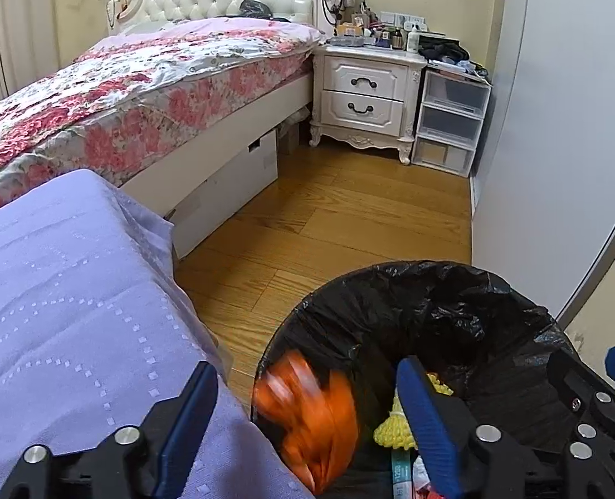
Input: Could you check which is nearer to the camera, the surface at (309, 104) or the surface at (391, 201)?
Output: the surface at (391, 201)
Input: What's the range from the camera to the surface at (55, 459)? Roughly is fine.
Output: 6 cm
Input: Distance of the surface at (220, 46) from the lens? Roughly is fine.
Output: 105 cm
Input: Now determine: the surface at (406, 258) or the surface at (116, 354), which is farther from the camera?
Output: the surface at (406, 258)
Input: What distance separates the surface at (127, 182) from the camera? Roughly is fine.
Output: 73 cm
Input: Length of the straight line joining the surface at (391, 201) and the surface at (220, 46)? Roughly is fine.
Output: 92 cm
